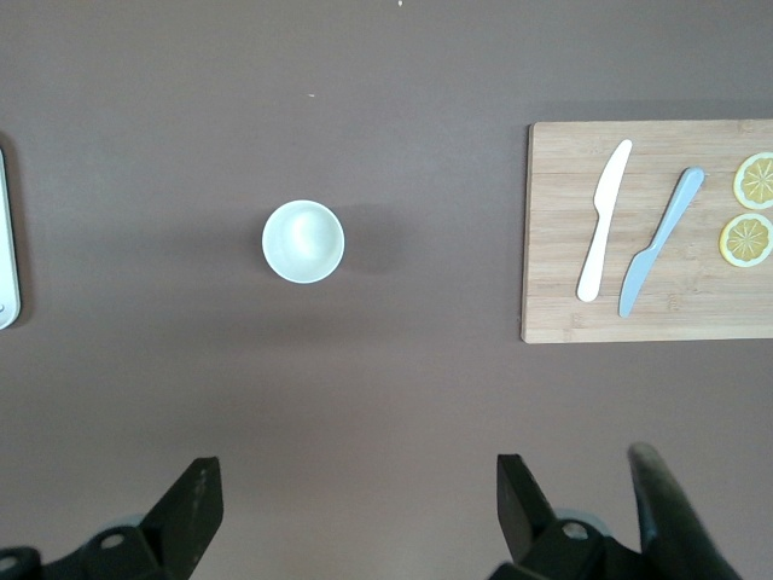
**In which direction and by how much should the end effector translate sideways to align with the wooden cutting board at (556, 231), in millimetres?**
Just about 192 millimetres right.

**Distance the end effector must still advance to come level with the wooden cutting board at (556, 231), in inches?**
13.6 inches forward.

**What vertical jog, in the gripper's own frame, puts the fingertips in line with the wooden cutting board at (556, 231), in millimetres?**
The gripper should go 85 millimetres up.

